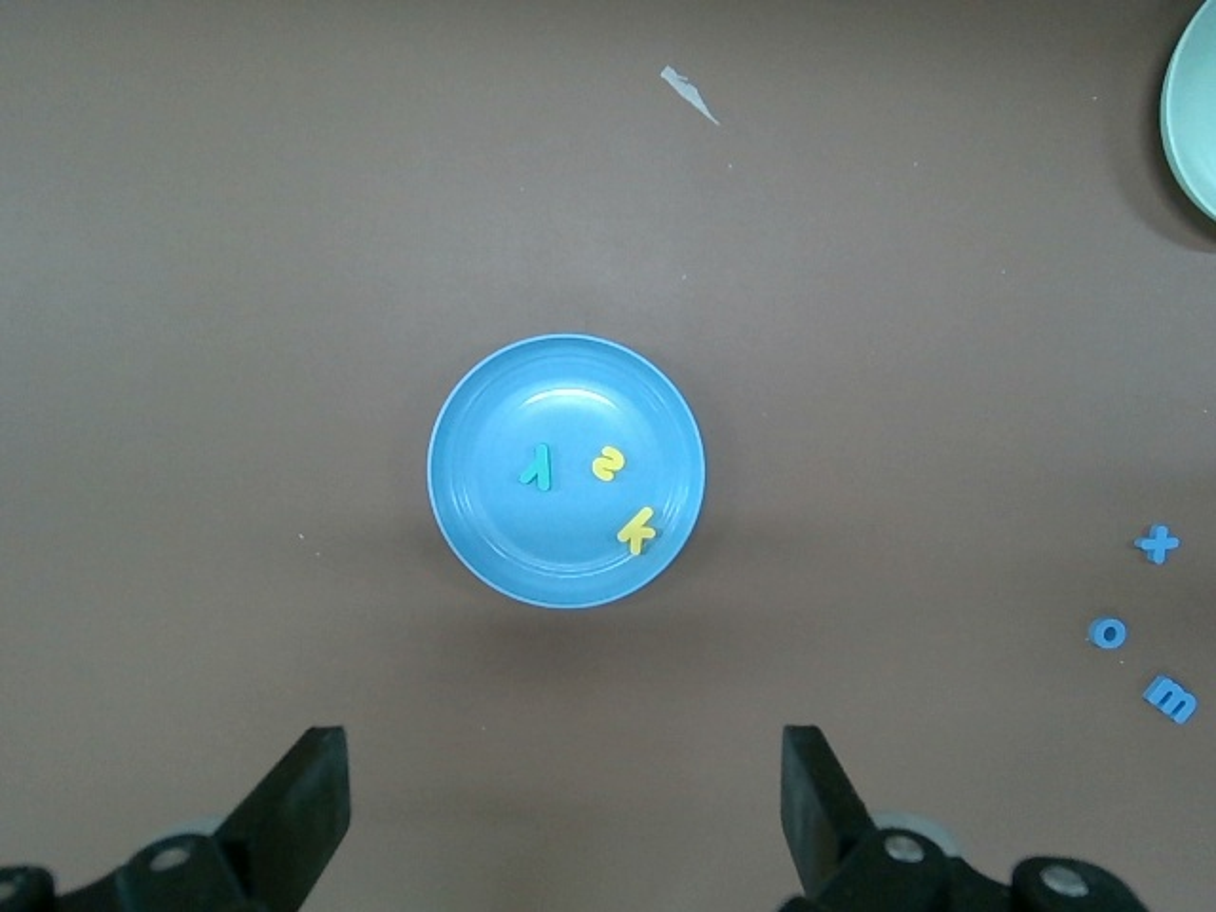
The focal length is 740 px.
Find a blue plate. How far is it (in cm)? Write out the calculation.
Pixel: (563, 521)
Edge pixels: (428, 471), (703, 471)
Size in the image = 703 - 428 = 275 px
True size ≈ 19.7 cm
Distance = focal length × true size / size in the image = 740 × 19.7 / 275 = 53.0 cm
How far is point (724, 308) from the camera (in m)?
0.54
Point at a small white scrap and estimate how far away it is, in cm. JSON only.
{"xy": [669, 75], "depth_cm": 52.3}
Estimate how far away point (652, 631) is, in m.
0.57
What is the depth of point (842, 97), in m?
0.53
